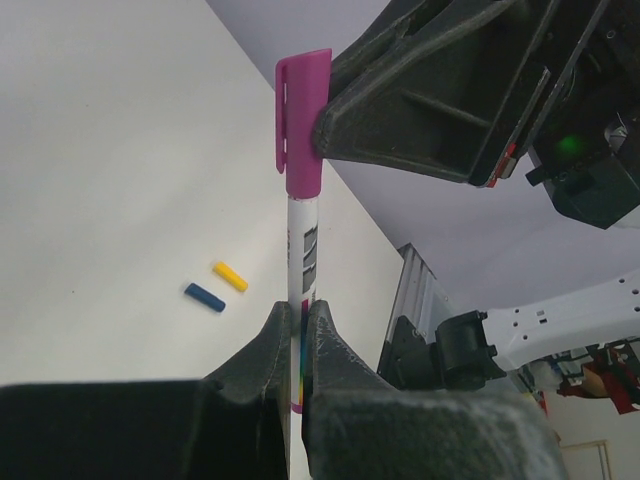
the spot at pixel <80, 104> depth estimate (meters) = 0.36
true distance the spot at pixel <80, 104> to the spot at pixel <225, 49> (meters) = 0.30
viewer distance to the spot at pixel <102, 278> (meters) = 0.31
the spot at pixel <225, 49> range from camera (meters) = 0.60
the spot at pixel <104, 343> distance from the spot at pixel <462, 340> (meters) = 0.39
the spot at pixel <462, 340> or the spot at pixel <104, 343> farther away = spot at pixel <462, 340>
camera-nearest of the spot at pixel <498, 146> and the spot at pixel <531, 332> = spot at pixel <498, 146>
